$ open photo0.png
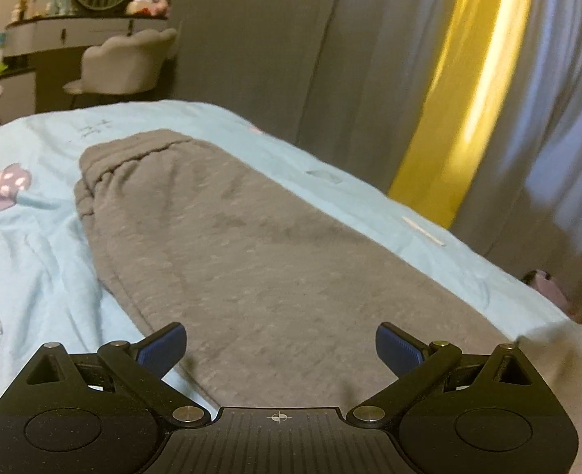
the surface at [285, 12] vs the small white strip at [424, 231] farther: the surface at [285, 12]
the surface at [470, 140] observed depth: 0.941 meters
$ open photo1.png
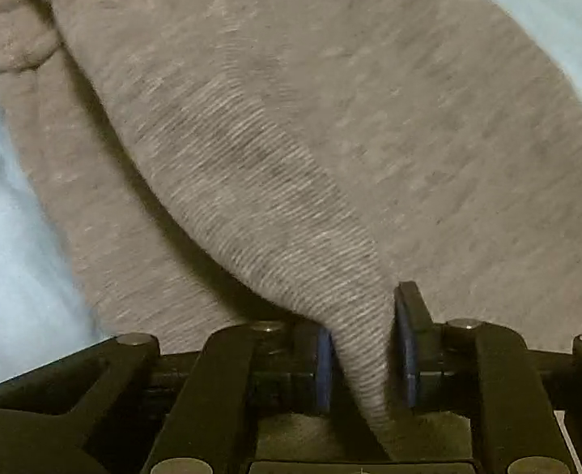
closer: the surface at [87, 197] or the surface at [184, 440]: the surface at [184, 440]
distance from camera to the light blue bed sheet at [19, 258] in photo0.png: 0.172 meters
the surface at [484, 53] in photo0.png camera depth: 0.798 meters
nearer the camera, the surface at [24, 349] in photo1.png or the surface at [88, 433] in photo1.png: the surface at [88, 433] in photo1.png
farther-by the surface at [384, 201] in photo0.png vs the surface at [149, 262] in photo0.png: 0.213 meters
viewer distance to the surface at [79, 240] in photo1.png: 0.141 meters
